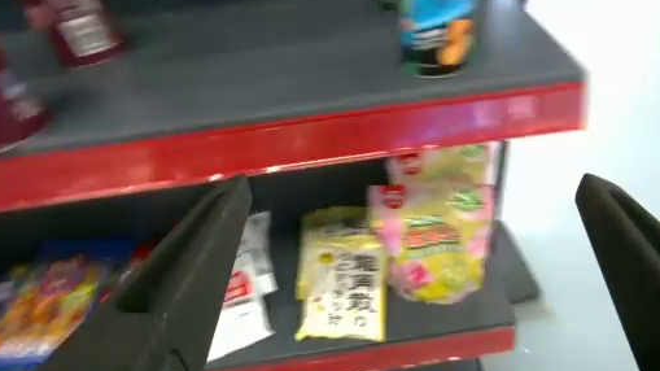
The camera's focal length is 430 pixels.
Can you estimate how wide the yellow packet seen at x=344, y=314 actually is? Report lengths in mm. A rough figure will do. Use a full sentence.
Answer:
To fit around the yellow packet seen at x=344, y=314, the fingers should spread 120 mm.
